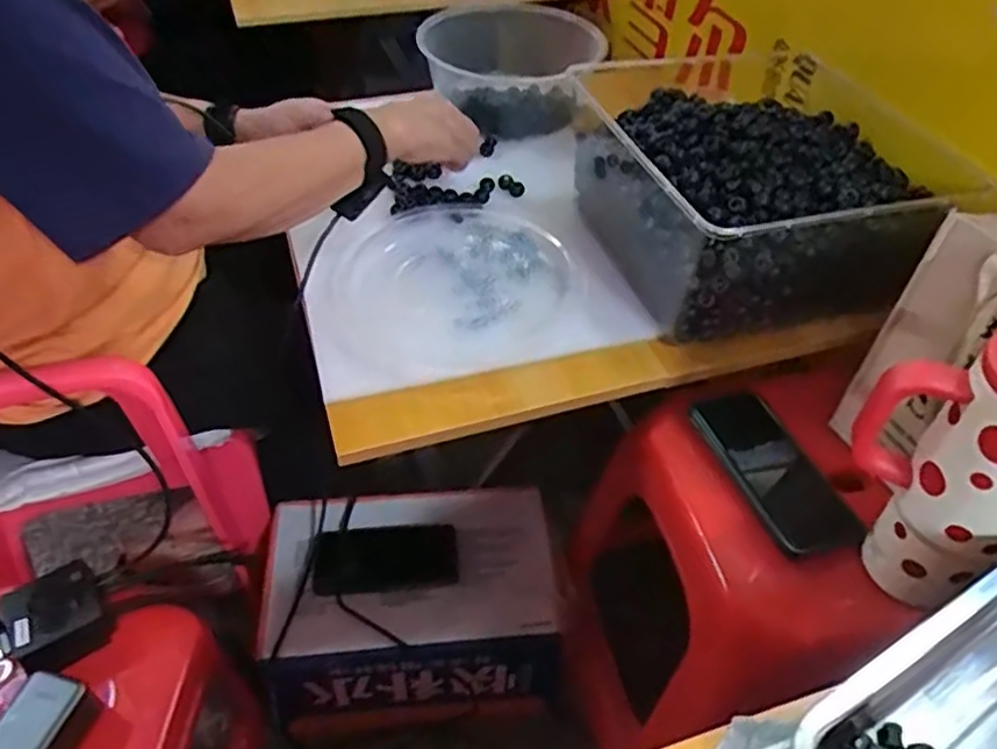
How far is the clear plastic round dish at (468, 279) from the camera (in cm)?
73.3
